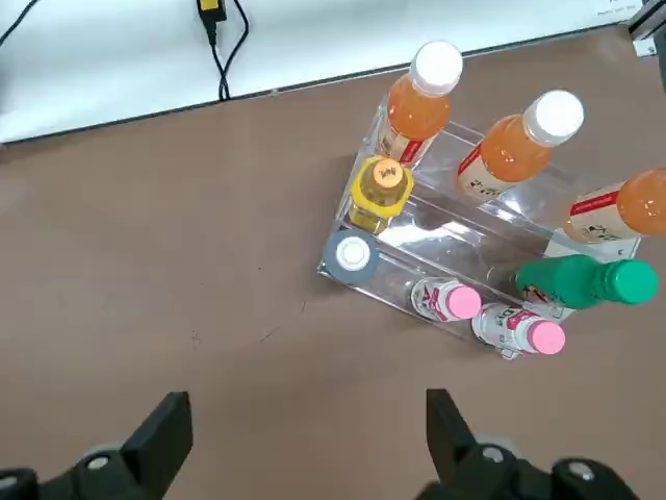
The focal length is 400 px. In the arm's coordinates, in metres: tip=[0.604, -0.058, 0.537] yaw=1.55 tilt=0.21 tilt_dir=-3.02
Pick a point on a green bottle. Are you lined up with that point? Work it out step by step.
Green bottle: pixel (574, 281)
Spot straight below the gripper: (340, 312)
Offset right in the picture ≈ 0.272 m
Offset up in the picture ≈ 0.048 m
Picture right, in the arm's axes = (cos(yaw), sin(yaw)) = (cos(1.55), sin(1.55)) = (0.021, 1.000)
Picture up, in the arm's axes = (-sin(yaw), cos(yaw)) = (-1.000, 0.021)
Move = offset right × picture right + offset up × picture up = 0.272 × (0.021, 1.000) + 0.048 × (-1.000, 0.021) = (-0.042, 0.273) m
Target = tip + move = (0.604, -0.058) + (-0.042, 0.273) = (0.562, 0.215) m
Distance to move = √((-0.042)² + 0.273²) = 0.276 m
Lined up (within 0.02 m)? 0.276 ≥ 0.02, so no
